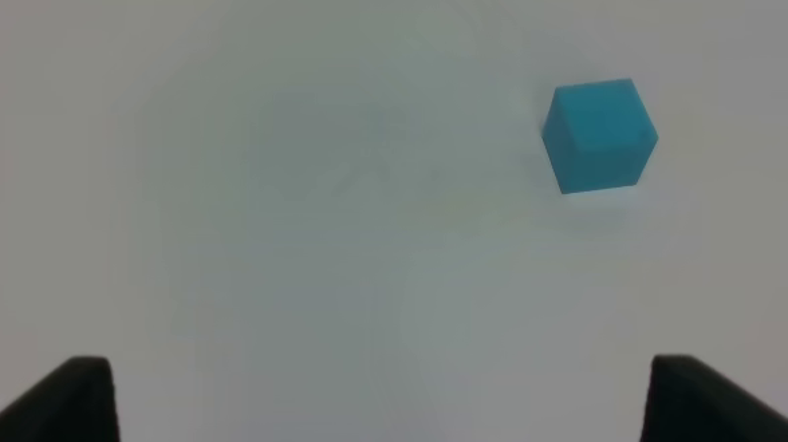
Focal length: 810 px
**Question:** Left of the end effector or right of it, where's the cyan cube at <598, 133>? Reply in plain English.
**Answer:** Aligning the TCP with the cyan cube at <598, 133> requires a shift to the right.

**Question:** Estimate how much forward motion is left before the fingertips come level with the cyan cube at <598, 133>. Reply in plain English.
**Answer:** The approach-axis offset between the TCP and the cyan cube at <598, 133> is 26.6 cm.

